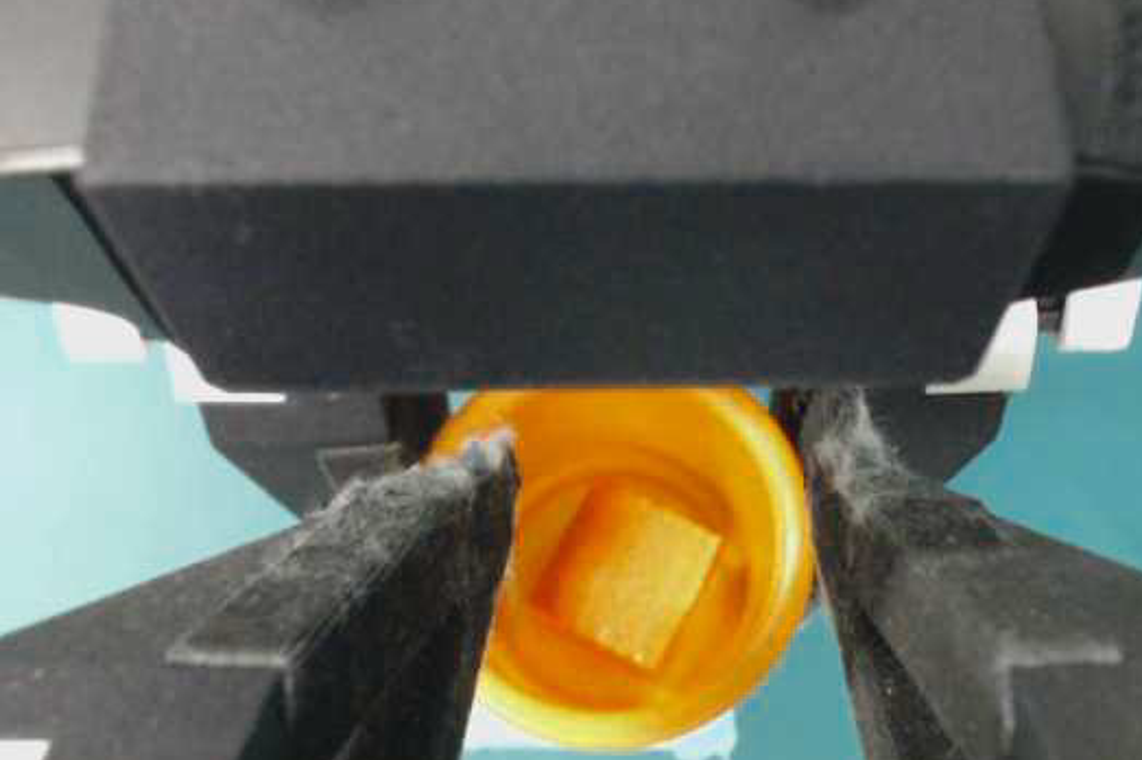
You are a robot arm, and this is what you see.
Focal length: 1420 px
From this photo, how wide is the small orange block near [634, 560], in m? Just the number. 0.022
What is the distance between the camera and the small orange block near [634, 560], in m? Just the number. 0.220
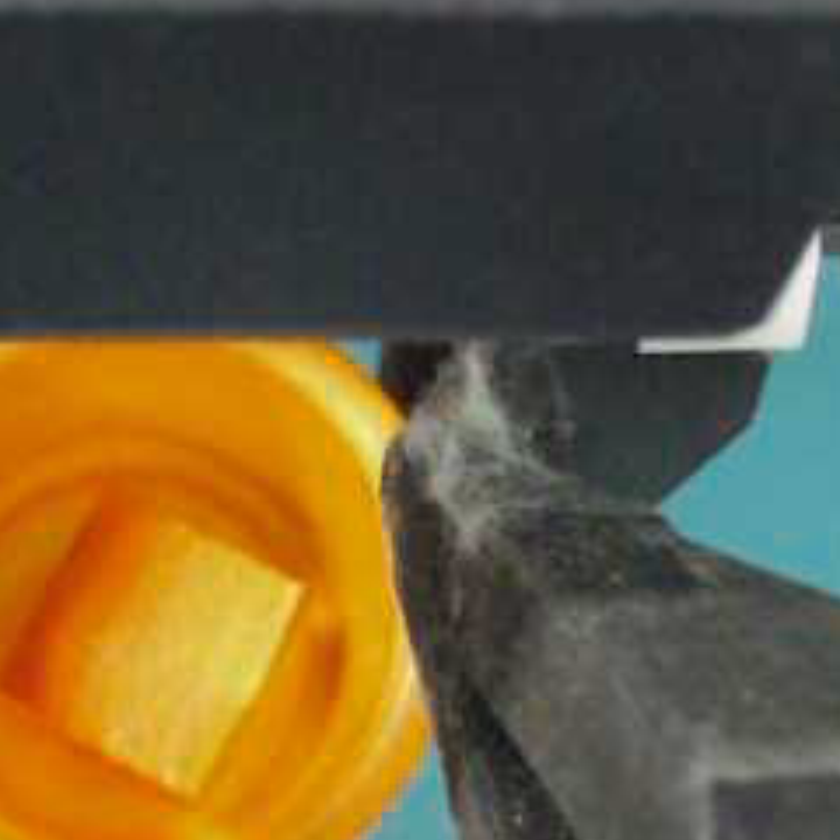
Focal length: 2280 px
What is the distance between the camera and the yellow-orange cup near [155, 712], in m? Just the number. 0.217
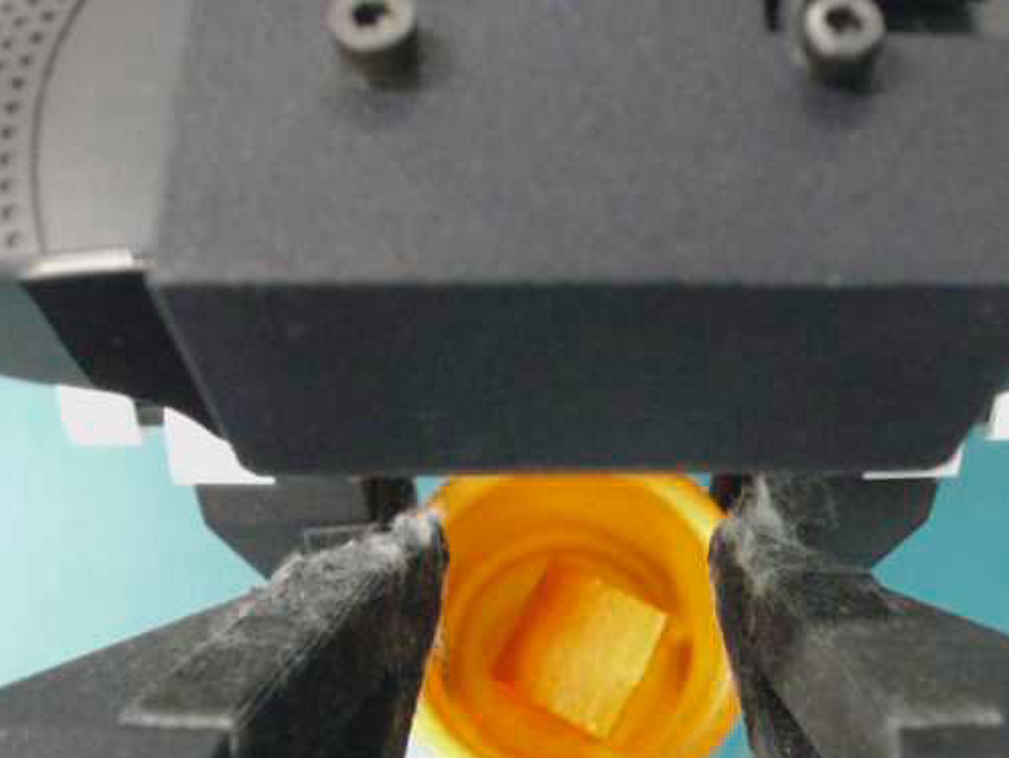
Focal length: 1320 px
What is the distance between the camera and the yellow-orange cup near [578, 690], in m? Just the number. 0.217
